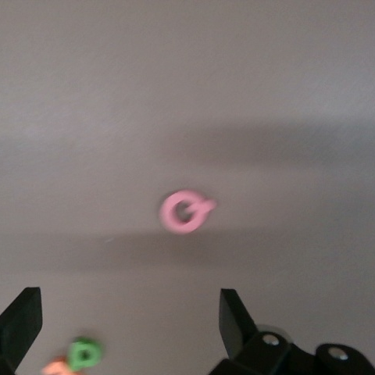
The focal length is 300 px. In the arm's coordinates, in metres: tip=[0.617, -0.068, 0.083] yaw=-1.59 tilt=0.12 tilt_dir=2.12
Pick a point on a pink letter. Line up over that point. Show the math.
Pink letter: pixel (184, 213)
Spot straight below the gripper: (147, 249)
Offset right in the picture ≈ 0.030 m
Offset up in the picture ≈ 0.032 m
Picture right, in the arm's axes = (cos(yaw), sin(yaw)) = (cos(-1.59), sin(-1.59)) = (-0.019, -1.000)
Picture up, in the arm's axes = (-sin(yaw), cos(yaw)) = (1.000, -0.019)
Move = offset right · picture right + offset up · picture up = 0.030 · (-0.019, -1.000) + 0.032 · (1.000, -0.019) = (0.031, -0.031) m
Target = tip + move = (0.617, -0.068) + (0.031, -0.031) = (0.648, -0.099) m
Distance to move = √(0.031² + (-0.031)²) = 0.044 m
Already lined up (within 0.02 m)? 0.044 ≥ 0.02, so no
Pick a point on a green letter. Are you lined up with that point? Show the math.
Green letter: pixel (84, 353)
Spot straight below the gripper: (147, 249)
Offset right in the picture ≈ -0.061 m
Offset up in the picture ≈ -0.101 m
Picture right, in the arm's axes = (cos(yaw), sin(yaw)) = (cos(-1.59), sin(-1.59)) = (-0.019, -1.000)
Picture up, in the arm's axes = (-sin(yaw), cos(yaw)) = (1.000, -0.019)
Move = offset right · picture right + offset up · picture up = -0.061 · (-0.019, -1.000) + (-0.101) · (1.000, -0.019) = (-0.100, 0.063) m
Target = tip + move = (0.617, -0.068) + (-0.100, 0.063) = (0.517, -0.005) m
Distance to move = √((-0.100)² + 0.063²) = 0.118 m
Lined up (within 0.02 m)? 0.118 ≥ 0.02, so no
